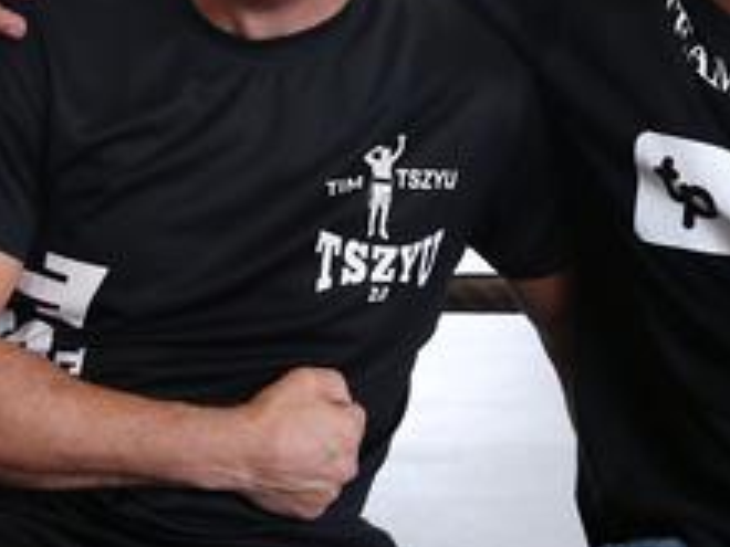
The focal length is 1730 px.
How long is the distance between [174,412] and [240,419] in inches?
1.8

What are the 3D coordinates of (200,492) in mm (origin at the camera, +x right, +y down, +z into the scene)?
(-115, 153, 1241)

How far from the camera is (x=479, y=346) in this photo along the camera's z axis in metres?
3.69

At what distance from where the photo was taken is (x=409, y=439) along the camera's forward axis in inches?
104

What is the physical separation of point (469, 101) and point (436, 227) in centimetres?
10

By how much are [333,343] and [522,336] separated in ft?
8.62

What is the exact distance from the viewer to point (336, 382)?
1230 millimetres

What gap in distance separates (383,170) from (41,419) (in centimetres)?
30

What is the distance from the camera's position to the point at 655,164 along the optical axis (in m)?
1.23

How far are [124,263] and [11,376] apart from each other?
0.13 meters

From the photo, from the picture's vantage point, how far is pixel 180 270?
1244 mm

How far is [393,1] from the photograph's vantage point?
130 cm

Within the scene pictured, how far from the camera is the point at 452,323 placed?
163 inches

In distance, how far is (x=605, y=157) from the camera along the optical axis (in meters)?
1.26

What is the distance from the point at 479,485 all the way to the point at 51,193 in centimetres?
119

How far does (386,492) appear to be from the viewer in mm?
2291

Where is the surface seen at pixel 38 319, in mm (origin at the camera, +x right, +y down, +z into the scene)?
(-235, 33, 1265)

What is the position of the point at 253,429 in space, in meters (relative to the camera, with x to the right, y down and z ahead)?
(-0.07, 0.10, 1.19)
